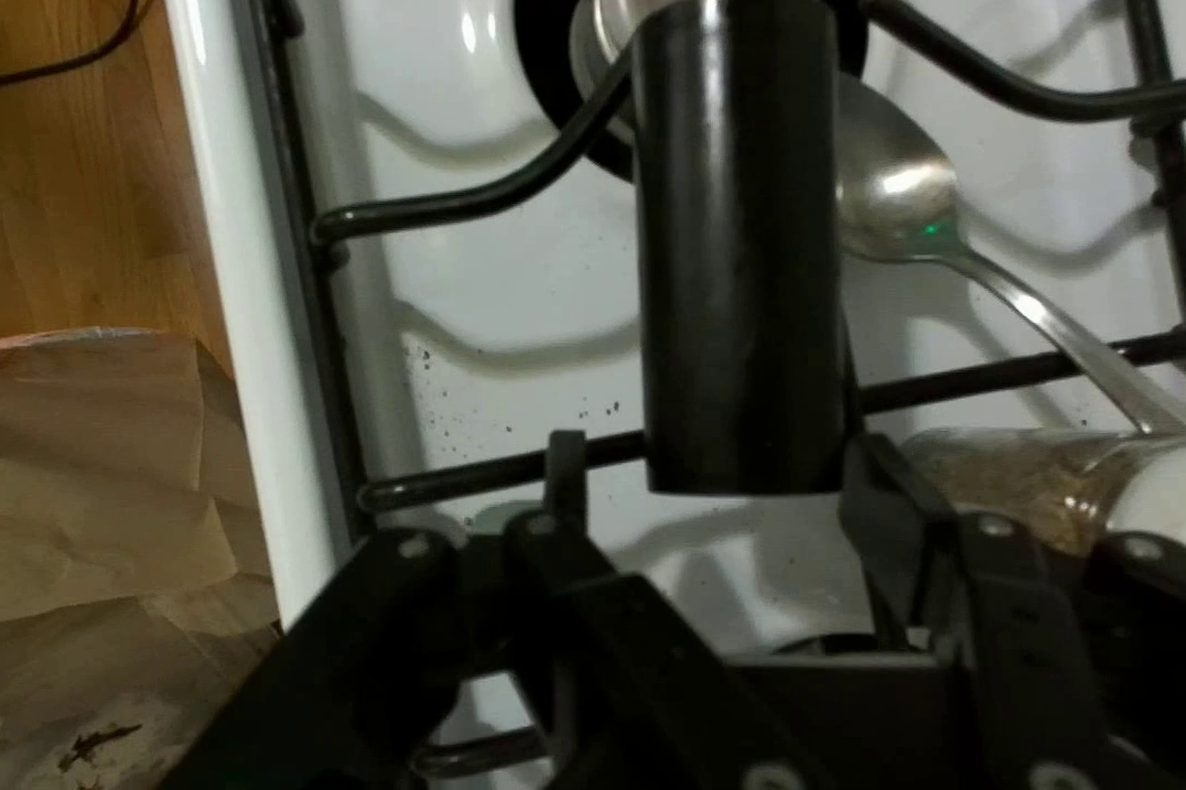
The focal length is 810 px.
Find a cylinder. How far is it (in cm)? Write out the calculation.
Position in the image: (734, 55)
Endpoints: (639, 250), (836, 241)
Apparent size = √((836 - 639)² + (250 - 241)²) = 197 px
Real size ≈ 3.6 cm
Depth = focal length · real size / apparent size = 810 · 3.6 / 197 = 14.8 cm
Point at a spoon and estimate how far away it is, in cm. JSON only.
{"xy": [896, 185], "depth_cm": 20.6}
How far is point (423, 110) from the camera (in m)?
0.22
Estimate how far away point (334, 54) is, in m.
0.22
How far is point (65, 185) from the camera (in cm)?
108.6
